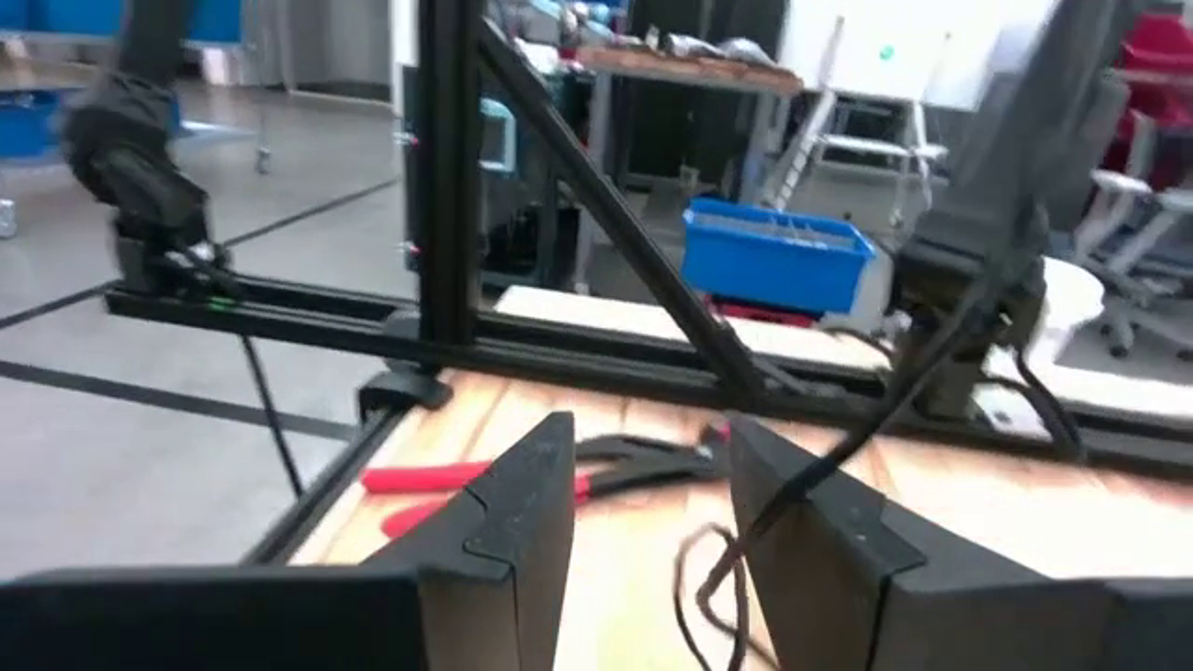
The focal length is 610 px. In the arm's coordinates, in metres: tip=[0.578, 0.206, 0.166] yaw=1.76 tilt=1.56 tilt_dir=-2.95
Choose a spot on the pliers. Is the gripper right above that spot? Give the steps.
Pliers: pixel (653, 463)
Spot straight below the gripper: below the picture
Error right in the picture ≈ 0.028 m
Error up in the picture ≈ 0.206 m
Picture right, in the arm's axes = (cos(yaw), sin(yaw)) = (cos(1.76), sin(1.76)) = (-0.188, 0.982)
Picture up, in the arm's axes = (-sin(yaw), cos(yaw)) = (-0.982, -0.188)
Move = error right * picture right + error up * picture up = 0.028 * (-0.188, 0.982) + 0.206 * (-0.982, -0.188) = (-0.208, -0.011) m
Target = tip + move = (0.578, 0.206) + (-0.208, -0.011) = (0.370, 0.195) m
Length of the move = sqrt((-0.208)^2 + (-0.011)^2) = 0.208 m
Lined up (within 0.02 m)? 0.208 >= 0.02, so no
